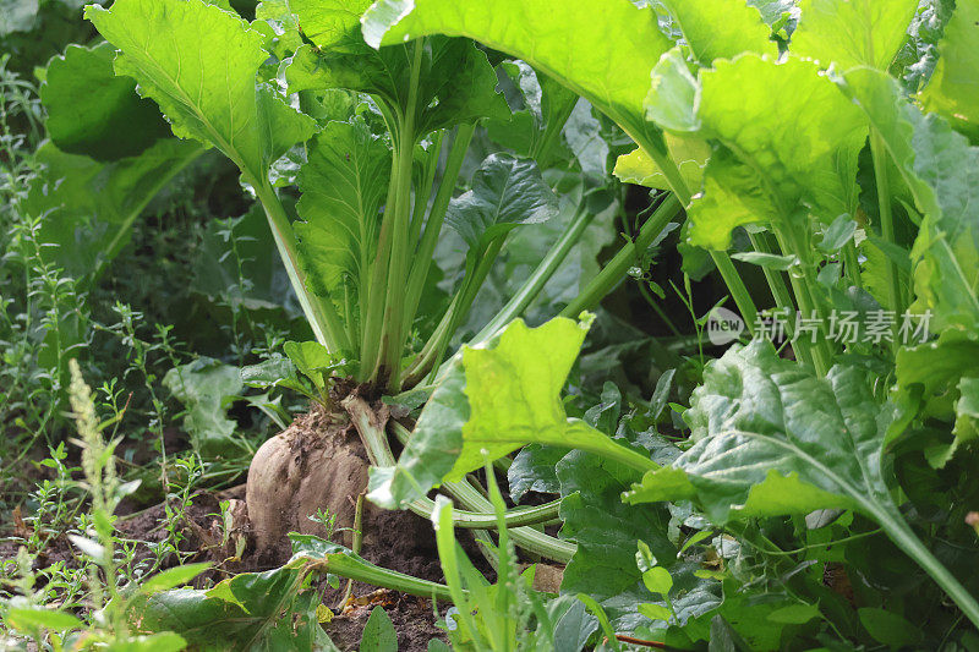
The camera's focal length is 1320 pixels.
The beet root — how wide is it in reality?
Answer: That'd be about 10.8 cm.
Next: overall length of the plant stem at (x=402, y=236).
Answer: 23.8 cm end to end.
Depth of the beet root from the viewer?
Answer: Roughly 89.9 cm.
